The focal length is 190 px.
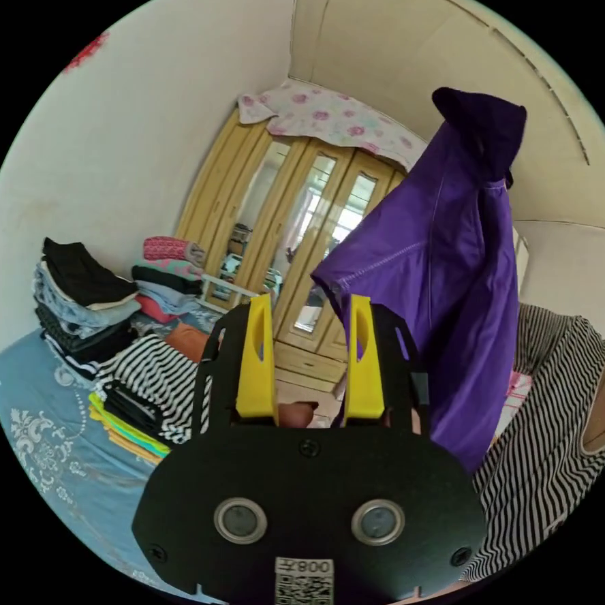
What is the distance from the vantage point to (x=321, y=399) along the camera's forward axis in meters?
2.444

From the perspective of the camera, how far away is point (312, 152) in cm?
150.7

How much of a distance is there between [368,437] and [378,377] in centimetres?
2.9

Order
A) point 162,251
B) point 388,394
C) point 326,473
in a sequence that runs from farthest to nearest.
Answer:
point 162,251
point 388,394
point 326,473

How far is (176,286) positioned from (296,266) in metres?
1.214

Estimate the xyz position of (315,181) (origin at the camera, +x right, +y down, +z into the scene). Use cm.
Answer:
(11.5, -118.4, 165.1)

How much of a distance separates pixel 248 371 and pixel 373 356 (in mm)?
55

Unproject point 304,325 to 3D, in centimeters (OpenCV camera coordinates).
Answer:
(2.9, 27.4, 229.6)

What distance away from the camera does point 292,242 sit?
6.445 ft

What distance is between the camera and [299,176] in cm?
161.1

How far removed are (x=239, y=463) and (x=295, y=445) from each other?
0.69 inches

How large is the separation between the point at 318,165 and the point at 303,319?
169.8cm

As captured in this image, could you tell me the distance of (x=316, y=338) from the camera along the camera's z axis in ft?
7.673

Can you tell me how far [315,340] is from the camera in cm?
234.6

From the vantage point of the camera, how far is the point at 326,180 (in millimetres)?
1641

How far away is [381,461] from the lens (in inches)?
1.60

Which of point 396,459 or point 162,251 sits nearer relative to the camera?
point 396,459

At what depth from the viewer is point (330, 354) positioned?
2408mm

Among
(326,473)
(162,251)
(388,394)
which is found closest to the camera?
(326,473)

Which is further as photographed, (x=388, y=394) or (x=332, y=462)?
(x=388, y=394)

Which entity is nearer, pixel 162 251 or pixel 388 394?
pixel 388 394

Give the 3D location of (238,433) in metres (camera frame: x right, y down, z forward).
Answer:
(-0.020, 0.040, 0.049)
